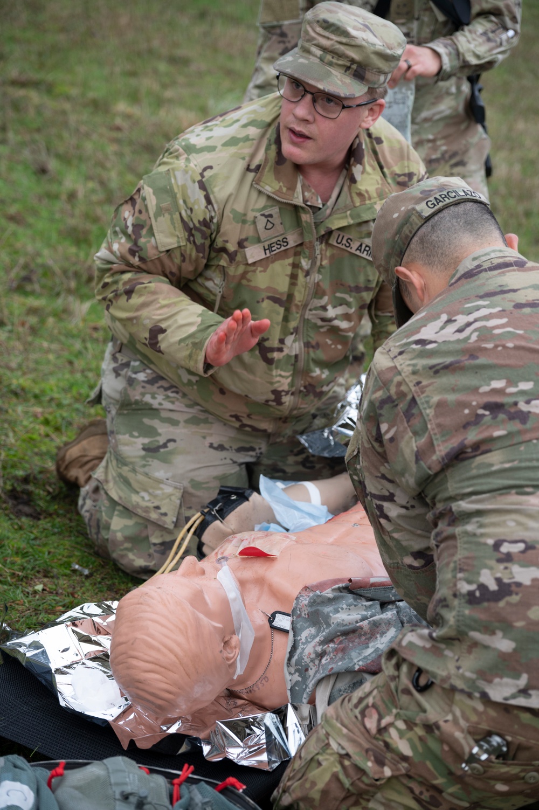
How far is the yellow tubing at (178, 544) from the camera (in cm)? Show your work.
Opposite edges: (200, 512), (162, 574)
Real size ~ 27.2 cm
Size in the image = sqrt((200 - 162)**2 + (574 - 512)**2) = 73 px
Focal length ~ 780 px
Depth = focal length * real size / size in the image = 780 * 27.2 / 73 = 290.6 cm
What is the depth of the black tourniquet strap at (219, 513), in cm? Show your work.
Opposite edges: (251, 489), (198, 557)
Real size ~ 35.5 cm
Size in the image = sqrt((251 - 198)**2 + (557 - 489)**2) = 86 px
Depth = focal length * real size / size in the image = 780 * 35.5 / 86 = 322.0 cm
